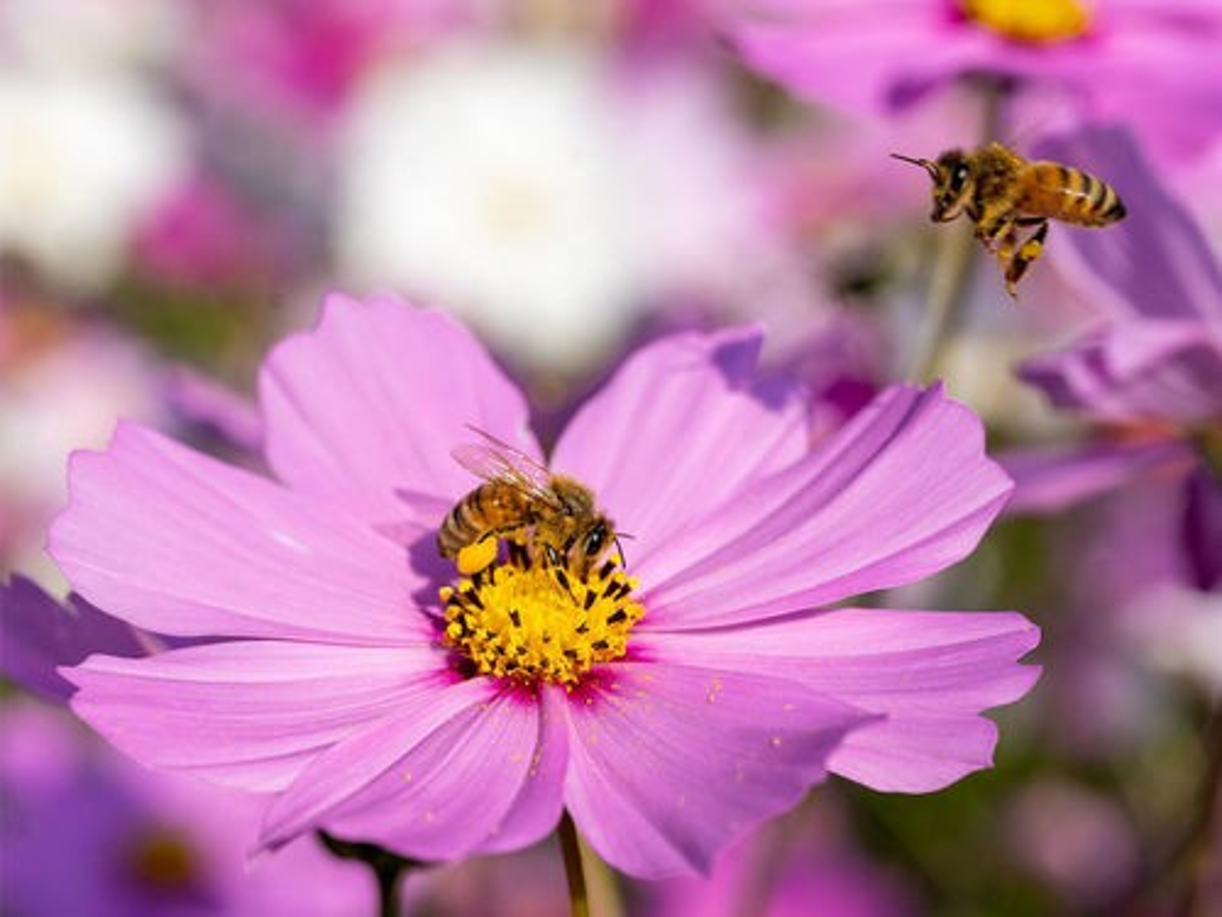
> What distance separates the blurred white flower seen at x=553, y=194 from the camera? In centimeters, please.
58.0
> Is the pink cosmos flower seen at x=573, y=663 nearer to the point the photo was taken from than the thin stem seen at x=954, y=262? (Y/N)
Y
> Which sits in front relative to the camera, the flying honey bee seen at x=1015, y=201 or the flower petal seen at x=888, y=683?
flower petal
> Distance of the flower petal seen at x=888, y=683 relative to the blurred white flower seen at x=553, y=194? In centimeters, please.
35.4
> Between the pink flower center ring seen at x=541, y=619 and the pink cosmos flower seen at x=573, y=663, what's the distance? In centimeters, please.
0.4
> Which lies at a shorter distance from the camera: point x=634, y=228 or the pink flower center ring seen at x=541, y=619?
pink flower center ring seen at x=541, y=619
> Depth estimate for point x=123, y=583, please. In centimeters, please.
23.7
